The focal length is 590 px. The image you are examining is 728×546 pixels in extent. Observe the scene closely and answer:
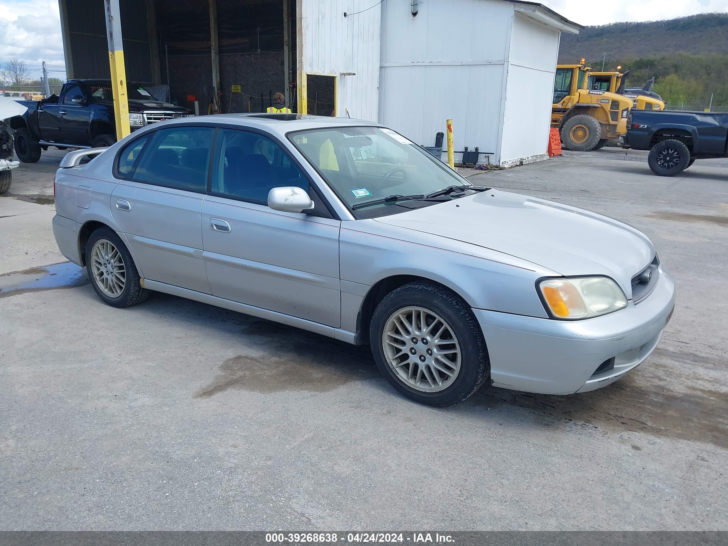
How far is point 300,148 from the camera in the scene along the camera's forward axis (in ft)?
13.1

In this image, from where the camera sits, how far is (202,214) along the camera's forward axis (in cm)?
425

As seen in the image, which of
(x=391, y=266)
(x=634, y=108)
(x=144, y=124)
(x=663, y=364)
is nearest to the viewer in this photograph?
(x=391, y=266)

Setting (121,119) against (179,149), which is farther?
(121,119)

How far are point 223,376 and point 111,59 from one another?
7965 mm

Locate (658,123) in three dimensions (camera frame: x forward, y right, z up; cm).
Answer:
(1416, 703, 357)

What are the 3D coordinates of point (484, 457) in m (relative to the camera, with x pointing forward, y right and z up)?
(3.03, 0.61, -0.94)

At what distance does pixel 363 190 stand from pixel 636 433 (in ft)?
7.16

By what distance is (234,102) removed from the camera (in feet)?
71.3

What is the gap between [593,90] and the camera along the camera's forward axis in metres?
23.3

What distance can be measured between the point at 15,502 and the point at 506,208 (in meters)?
3.24

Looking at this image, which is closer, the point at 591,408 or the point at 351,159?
the point at 591,408

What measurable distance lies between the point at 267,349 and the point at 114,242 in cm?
169

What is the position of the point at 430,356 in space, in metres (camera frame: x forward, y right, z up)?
(3.43, 0.38, -0.48)

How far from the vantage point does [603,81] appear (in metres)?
24.6

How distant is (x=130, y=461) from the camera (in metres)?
2.95

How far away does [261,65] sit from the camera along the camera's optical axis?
20641mm

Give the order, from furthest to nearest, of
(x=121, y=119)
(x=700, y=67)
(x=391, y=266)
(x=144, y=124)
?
(x=700, y=67)
(x=144, y=124)
(x=121, y=119)
(x=391, y=266)

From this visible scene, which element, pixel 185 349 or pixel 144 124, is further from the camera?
pixel 144 124

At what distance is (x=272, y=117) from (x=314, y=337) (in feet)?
5.63

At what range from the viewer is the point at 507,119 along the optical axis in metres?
15.6

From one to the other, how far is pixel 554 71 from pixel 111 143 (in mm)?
13284

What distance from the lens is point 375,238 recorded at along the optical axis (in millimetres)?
3531
